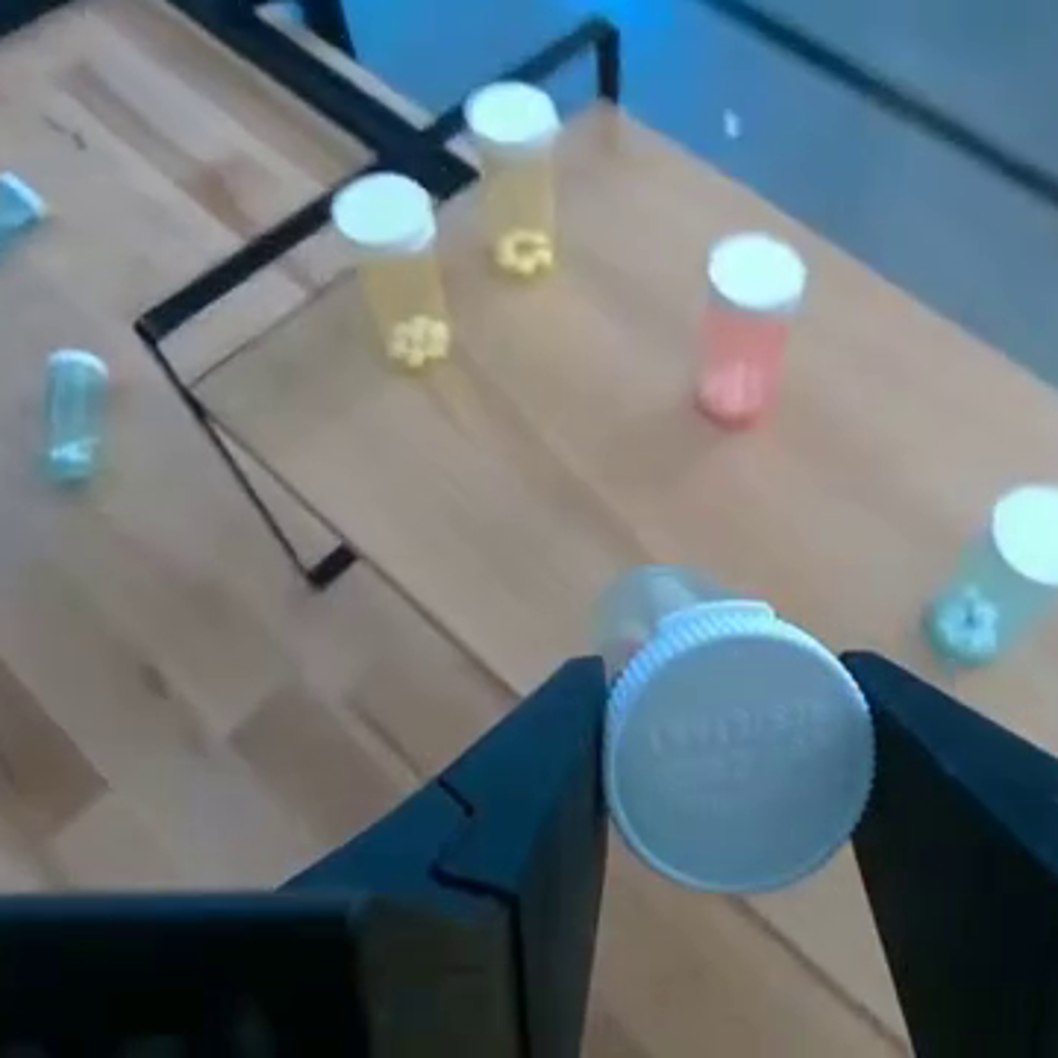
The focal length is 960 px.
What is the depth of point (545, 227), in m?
0.32
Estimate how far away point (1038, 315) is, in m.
1.64
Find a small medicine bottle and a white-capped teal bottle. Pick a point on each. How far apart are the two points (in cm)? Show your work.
Small medicine bottle: pixel (380, 207), depth ≈ 26.4 cm
White-capped teal bottle: pixel (74, 368), depth ≈ 45.7 cm
Offset in the image plane ≈ 20.3 cm
Depth offset = 45.7 - 26.4 = 19.3 cm
Total distance = sqrt(offset in the image plane^2 + depth offset^2) = sqrt(20.3^2 + 19.3^2) = 28.0 cm
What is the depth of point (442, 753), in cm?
40.1
